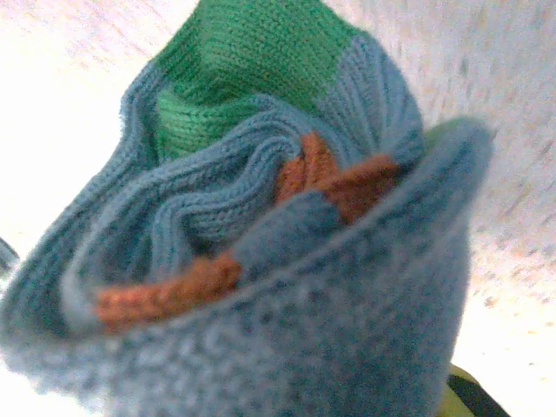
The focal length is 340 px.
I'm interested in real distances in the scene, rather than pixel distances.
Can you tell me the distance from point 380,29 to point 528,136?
7.4 centimetres

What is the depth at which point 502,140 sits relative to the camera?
13.1cm

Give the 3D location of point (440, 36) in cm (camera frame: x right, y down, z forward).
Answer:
(6.5, -7.1, 13.6)

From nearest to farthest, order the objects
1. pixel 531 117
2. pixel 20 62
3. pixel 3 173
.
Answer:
pixel 531 117 < pixel 20 62 < pixel 3 173

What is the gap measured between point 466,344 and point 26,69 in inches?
13.67

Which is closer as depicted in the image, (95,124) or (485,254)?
(485,254)

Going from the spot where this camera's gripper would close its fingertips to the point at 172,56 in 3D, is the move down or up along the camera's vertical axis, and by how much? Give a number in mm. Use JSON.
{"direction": "up", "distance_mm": 76}

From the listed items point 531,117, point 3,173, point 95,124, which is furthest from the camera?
point 3,173

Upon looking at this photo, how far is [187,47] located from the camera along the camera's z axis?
0.296 ft

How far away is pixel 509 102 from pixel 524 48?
0.019 metres

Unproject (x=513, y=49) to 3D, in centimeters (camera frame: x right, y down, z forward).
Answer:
(8.8, -6.1, 12.6)

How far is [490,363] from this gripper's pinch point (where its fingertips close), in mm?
105

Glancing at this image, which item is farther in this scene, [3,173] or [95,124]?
[3,173]

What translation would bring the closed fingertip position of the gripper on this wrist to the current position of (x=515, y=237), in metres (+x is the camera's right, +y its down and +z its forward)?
(0.092, -0.025, 0.040)

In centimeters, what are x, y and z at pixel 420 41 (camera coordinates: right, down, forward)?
(5.9, -7.1, 13.9)

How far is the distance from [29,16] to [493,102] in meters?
0.316

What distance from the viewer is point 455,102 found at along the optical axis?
0.136 meters

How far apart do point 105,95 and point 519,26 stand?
230 millimetres

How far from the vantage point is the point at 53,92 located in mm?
252

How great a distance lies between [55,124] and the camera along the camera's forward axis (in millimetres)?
256

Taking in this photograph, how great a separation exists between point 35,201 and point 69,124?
0.267ft

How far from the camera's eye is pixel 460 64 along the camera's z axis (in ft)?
0.439

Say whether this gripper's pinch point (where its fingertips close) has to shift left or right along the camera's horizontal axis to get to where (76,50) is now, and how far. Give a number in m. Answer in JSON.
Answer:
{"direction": "left", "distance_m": 0.144}

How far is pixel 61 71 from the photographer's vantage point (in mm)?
245

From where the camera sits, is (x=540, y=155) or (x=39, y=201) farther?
(x=39, y=201)

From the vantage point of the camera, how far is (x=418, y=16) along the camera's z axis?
139 mm

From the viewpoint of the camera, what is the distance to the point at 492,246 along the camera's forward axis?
0.137m
